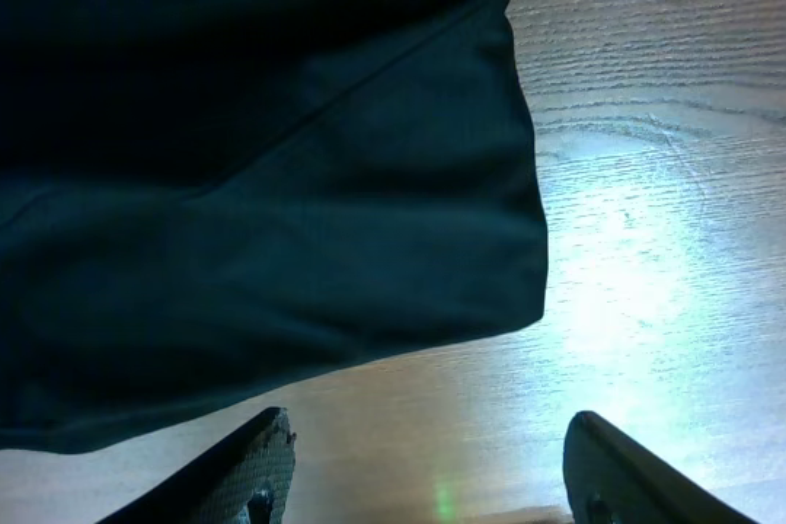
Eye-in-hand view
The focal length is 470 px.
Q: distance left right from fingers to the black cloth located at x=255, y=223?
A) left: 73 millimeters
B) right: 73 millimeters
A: A)
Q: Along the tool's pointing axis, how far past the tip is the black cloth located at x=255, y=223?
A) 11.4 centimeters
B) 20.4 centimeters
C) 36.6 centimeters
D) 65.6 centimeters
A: A)
